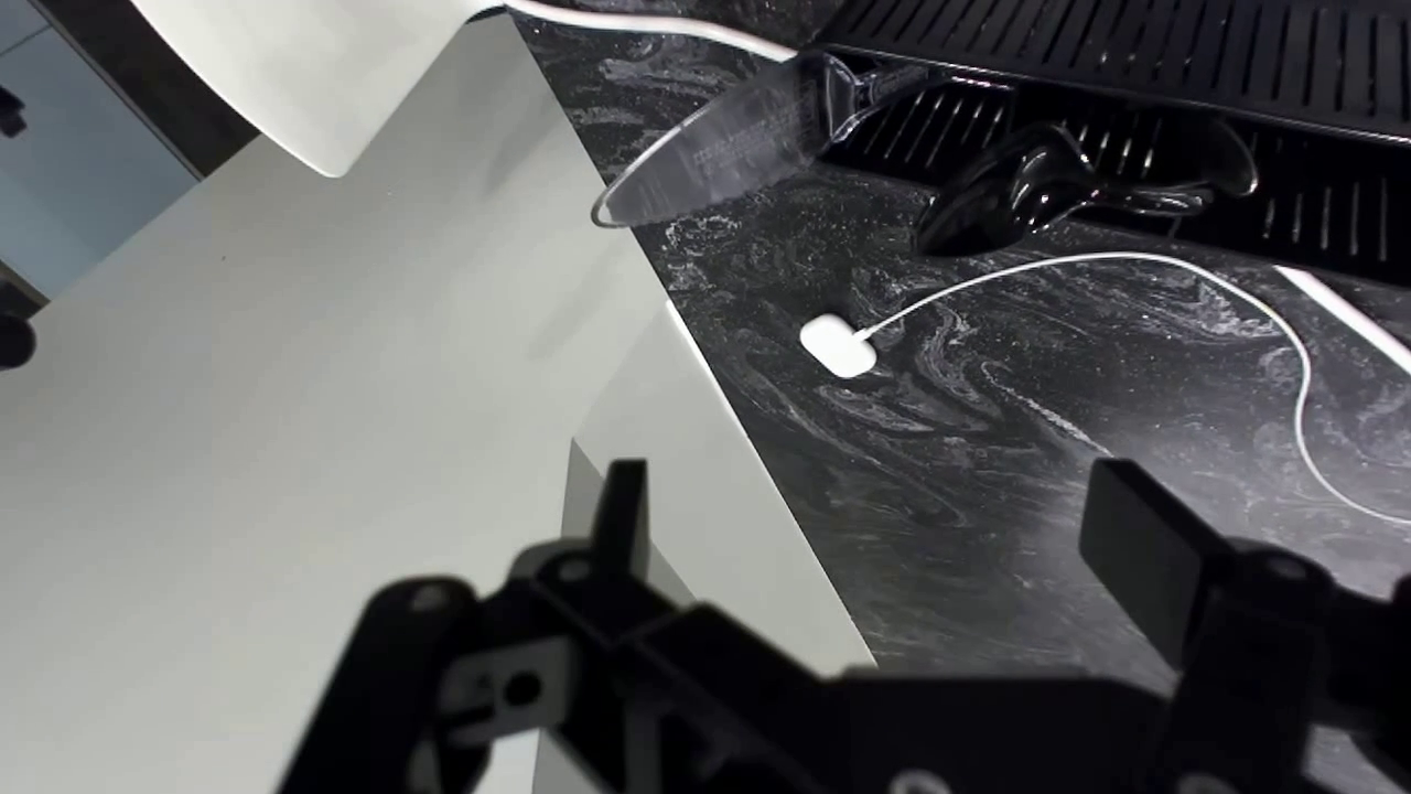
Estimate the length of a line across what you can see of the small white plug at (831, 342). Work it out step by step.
Real span ≈ 6.7 cm
Edges: (803, 324), (872, 369)
Span in the image = √((872 - 803)² + (369 - 324)²) = 82 px
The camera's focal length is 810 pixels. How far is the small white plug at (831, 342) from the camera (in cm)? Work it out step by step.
Distance from the camera = focal length · real span / span in the image = 810 · 6.7 / 82 = 66.2 cm
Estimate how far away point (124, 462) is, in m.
0.932
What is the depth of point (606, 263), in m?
0.820
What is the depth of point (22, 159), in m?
2.697
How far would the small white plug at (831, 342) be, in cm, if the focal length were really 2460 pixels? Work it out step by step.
Distance from the camera = focal length · real span / span in the image = 2460 · 6.7 / 82 = 201.0 cm
